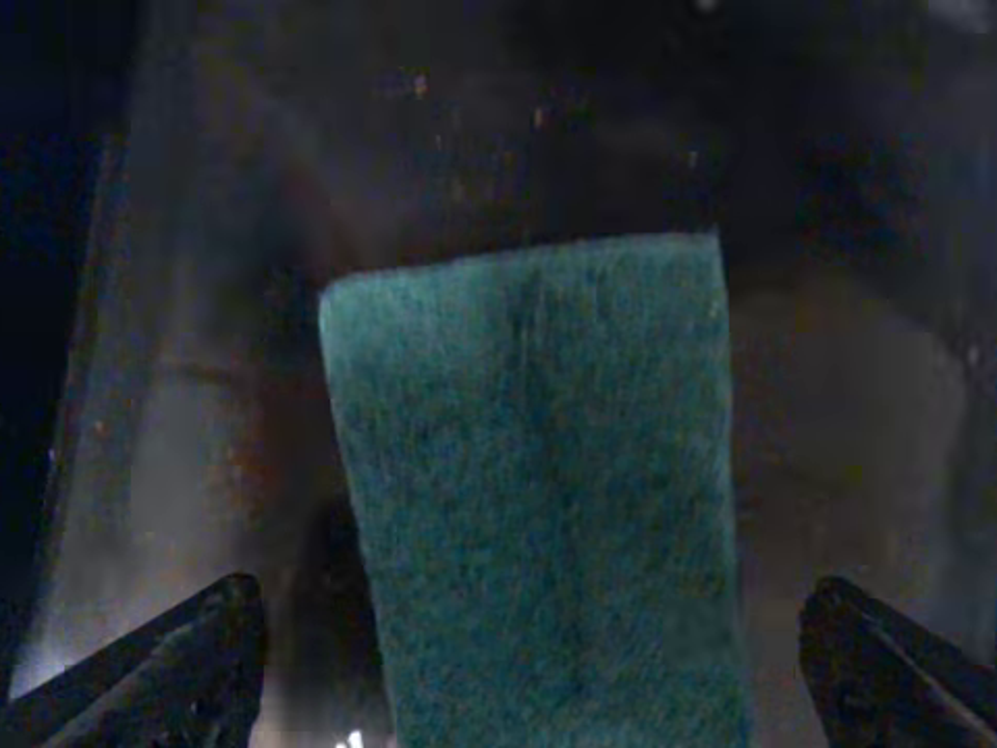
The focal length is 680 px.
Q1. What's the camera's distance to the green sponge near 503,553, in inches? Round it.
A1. 4 in

